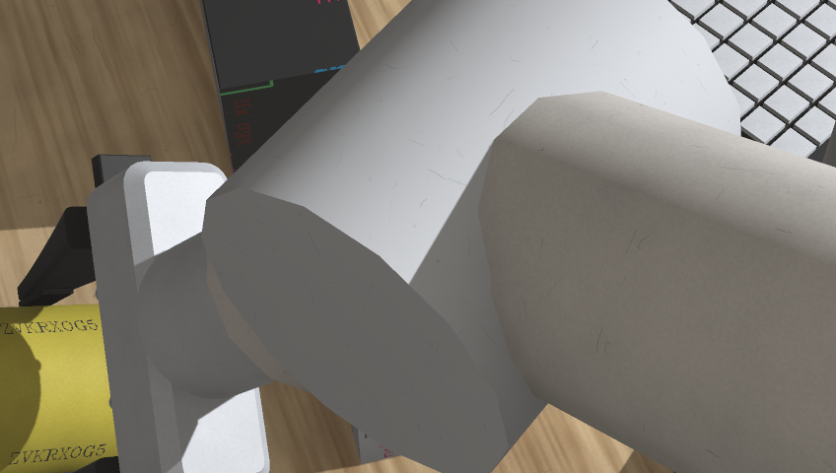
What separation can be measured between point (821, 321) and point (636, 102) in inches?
3.41

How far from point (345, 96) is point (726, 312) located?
0.109 m

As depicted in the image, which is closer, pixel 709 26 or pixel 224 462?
pixel 224 462

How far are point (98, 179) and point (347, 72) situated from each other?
0.562ft

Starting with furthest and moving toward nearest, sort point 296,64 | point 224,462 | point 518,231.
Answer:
point 296,64 > point 224,462 > point 518,231

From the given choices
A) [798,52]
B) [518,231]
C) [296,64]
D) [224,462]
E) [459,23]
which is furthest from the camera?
[798,52]

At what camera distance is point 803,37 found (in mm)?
840

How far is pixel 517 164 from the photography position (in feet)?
1.118

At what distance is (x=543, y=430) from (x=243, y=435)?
27.0 cm

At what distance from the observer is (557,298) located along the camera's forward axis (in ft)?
1.064

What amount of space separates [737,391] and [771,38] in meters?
0.577

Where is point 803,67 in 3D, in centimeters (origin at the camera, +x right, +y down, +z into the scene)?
(19.2, -8.4, 82.9)

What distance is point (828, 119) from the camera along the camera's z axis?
81.1 centimetres

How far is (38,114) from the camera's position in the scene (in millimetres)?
839

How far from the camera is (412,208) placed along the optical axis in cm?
33.8

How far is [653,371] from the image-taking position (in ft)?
1.002

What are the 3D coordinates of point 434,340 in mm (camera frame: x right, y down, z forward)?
(3, 21, 342)

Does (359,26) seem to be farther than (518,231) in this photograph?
Yes

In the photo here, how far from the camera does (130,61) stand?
858mm

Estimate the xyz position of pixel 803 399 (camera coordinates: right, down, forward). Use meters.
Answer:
(0.065, 0.027, 0.280)

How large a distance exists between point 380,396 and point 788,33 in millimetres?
523

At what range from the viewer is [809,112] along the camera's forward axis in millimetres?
813
